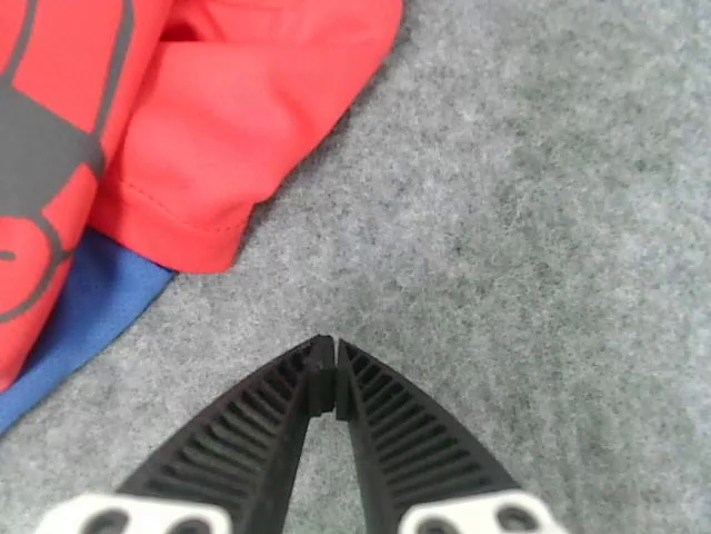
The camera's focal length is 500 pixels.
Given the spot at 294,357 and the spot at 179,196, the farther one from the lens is the spot at 179,196.
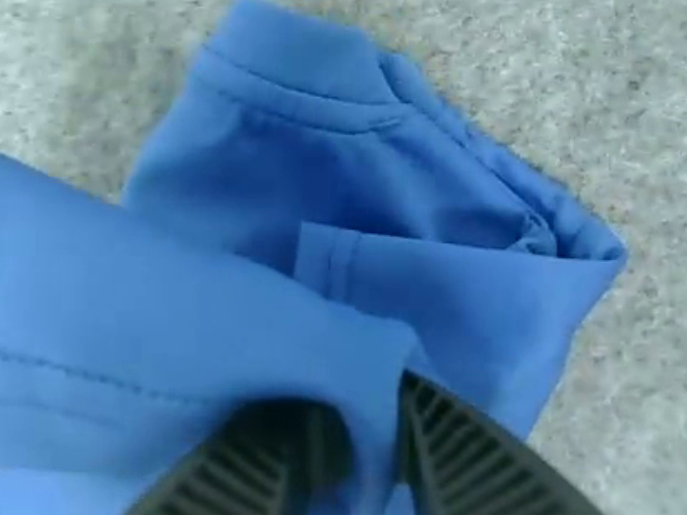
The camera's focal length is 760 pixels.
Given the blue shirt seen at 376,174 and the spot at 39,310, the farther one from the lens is the blue shirt seen at 376,174.
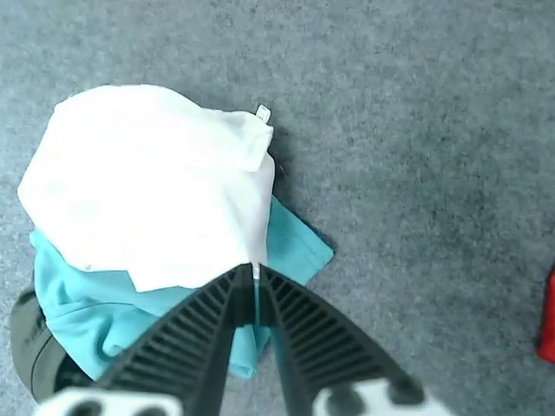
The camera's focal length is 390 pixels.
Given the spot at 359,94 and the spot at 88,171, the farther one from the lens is the spot at 359,94.
